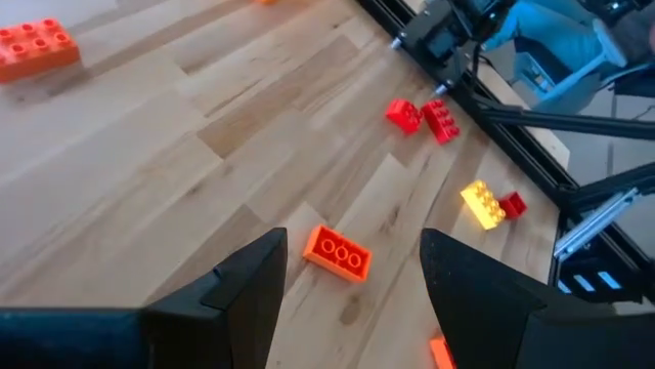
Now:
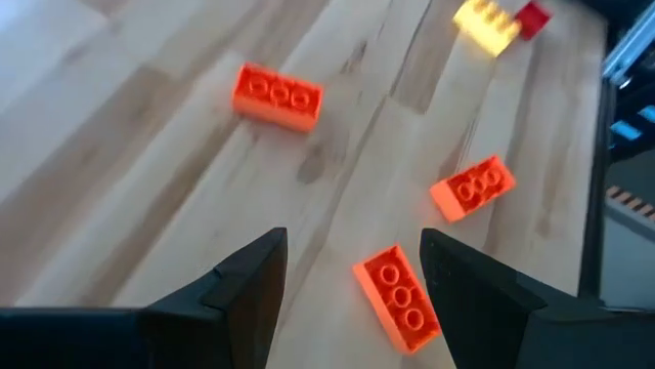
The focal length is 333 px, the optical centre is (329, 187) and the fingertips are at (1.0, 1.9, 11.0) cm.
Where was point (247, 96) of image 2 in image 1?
[319, 254]
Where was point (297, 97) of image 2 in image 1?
[353, 259]
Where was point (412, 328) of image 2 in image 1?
out of view
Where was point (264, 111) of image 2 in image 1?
[327, 264]
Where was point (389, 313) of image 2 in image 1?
out of view
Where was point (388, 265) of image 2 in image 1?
out of view
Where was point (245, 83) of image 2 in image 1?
[319, 243]
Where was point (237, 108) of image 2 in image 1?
[308, 256]
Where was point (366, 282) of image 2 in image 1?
out of view
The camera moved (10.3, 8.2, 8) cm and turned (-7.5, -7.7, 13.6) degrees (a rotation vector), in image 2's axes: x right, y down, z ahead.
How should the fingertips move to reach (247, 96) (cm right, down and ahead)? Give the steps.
In image 1: (319, 254)
Lens distortion: small
Corrected for the turn = (319, 254) rotated by (7.5, 7.7, -13.6) degrees = (374, 205)
Shift in x = 374 - 247 = 127 px
Pixels from centre = 374 - 329 = 45 px
Depth = (focal length * move right - pixels from centre * move ahead) / shift = (333 * 10.3 - 45 * 8) / 127 = (3429.9 - 360) / 127 = 3069.9 / 127 = 24.2 cm
Right of the camera = (x - centre x) * depth / focal length = (247 - 329) * 24.2 / 333 = -6.0 cm
Down from the camera = (y - centre y) * depth / focal length = (96 - 187) * 24.2 / 333 = -6.6 cm
Offset = (right, down, depth) - fingertips = (-6.0, -6.6, 24.2) - (1.0, 1.9, 11.0) = (-7.0, -8.5, 13.2) cm
Between the fingers? no
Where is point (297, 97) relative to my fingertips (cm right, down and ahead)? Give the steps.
In image 1: (353, 259)
Lens distortion: small
Corrected for the turn = (353, 259) rotated by (7.5, 7.7, -13.6) degrees = (409, 203)
Shift in x = 409 - 297 = 112 px
Pixels from centre = 409 - 329 = 80 px
Depth = (focal length * move right - pixels from centre * move ahead) / shift = (333 * 10.3 - 80 * 8) / 112 = (3429.9 - 640) / 112 = 2789.9 / 112 = 24.9 cm
Right of the camera = (x - centre x) * depth / focal length = (297 - 329) * 24.9 / 333 = -2.4 cm
Down from the camera = (y - centre y) * depth / focal length = (97 - 187) * 24.9 / 333 = -6.7 cm
Offset = (right, down, depth) - fingertips = (-2.4, -6.7, 24.9) - (1.0, 1.9, 11.0) = (-3.4, -8.6, 13.9) cm
Between the fingers? no
